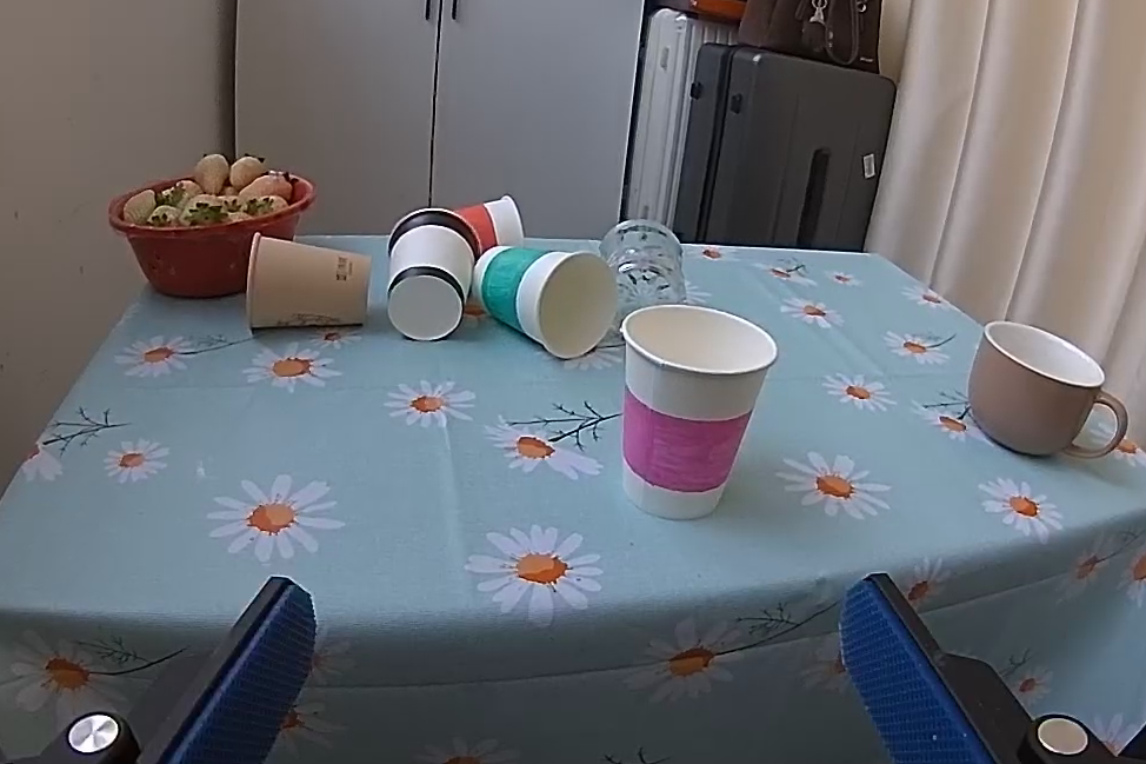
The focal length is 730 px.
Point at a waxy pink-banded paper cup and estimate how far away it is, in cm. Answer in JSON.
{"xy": [690, 417], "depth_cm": 32.3}
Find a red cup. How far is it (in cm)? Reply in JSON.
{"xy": [494, 217], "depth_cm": 57.7}
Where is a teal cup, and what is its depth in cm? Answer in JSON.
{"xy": [550, 297], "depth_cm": 47.3}
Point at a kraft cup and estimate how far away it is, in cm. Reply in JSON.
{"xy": [305, 283], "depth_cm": 47.2}
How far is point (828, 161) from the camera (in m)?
1.383
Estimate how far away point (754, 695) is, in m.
0.355
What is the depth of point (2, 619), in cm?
23.6
